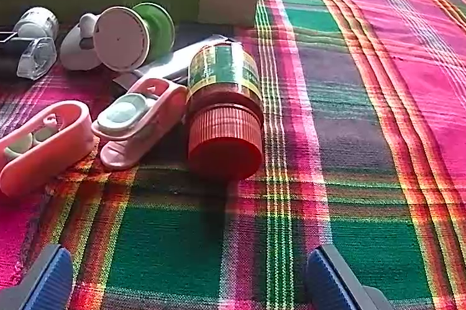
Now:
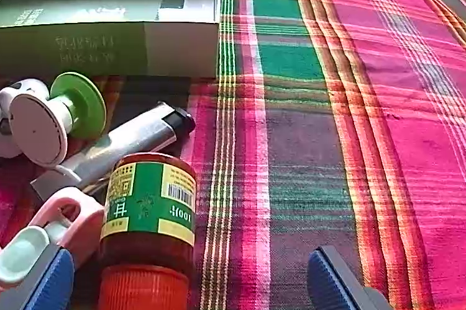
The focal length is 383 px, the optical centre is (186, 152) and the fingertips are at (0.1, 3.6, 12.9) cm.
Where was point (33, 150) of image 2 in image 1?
[114, 57]
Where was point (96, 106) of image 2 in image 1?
[167, 29]
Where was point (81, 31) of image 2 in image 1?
out of view
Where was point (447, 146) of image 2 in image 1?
[445, 81]
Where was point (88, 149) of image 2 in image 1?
[154, 64]
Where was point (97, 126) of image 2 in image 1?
[166, 44]
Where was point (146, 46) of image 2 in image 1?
out of view
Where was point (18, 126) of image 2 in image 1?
[102, 37]
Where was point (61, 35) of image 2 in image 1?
out of view
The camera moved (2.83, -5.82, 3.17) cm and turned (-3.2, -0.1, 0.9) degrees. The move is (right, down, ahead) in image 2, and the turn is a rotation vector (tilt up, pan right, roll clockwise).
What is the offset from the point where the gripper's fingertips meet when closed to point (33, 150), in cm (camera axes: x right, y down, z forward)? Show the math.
Same point in image 1: (114, 57)
Lens distortion: small
Without the rotation = (114, 57) rotated by (3.2, 0.1, -0.9) degrees = (112, 35)
Shift in y = 35 − 150 = -115 px
Pixels from centre = 35 − 152 = -117 px
Depth = (focal length × move down − pixels from centre × move ahead) ÷ shift = (383 × (-5.82) − (-117) × 3.17) ÷ (-115) = (-2229.06 − (-370.89)) ÷ (-115) = -1858.17 ÷ (-115) = 16.2 cm
Right of the camera ≈ -6.8 cm
Down from the camera ≈ -0.1 cm
Offset = (right, down, depth) − fingertips = (-6.8, -0.1, 16.2) − (0.1, 3.6, 12.9) = (-6.9, -3.7, 3.3) cm
Between the fingers? no
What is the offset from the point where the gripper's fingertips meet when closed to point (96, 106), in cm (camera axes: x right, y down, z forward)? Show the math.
Same point in image 1: (167, 29)
Lens distortion: small
Without the rotation = (167, 29) rotated by (3.2, 0.1, -0.9) degrees = (165, 5)
Shift in y = 5 − 106 = -101 px
Pixels from centre = 5 − 152 = -147 px
Depth = (focal length × move down − pixels from centre × move ahead) ÷ shift = (383 × (-5.82) − (-147) × 3.17) ÷ (-101) = (-2229.06 − (-465.99)) ÷ (-101) = -1763.07 ÷ (-101) = 17.5 cm
Right of the camera = (x − centre x) × depth ÷ focal length = (96 − 186) × 17.5 ÷ 383 = -4.1 cm
Down from the camera = (y − centre y) × depth ÷ focal length = (106 − 152) × 17.5 ÷ 383 = -2.1 cm
Offset = (right, down, depth) − fingertips = (-4.1, -2.1, 17.5) − (0.1, 3.6, 12.9) = (-4.2, -5.7, 4.6) cm
Between the fingers? no
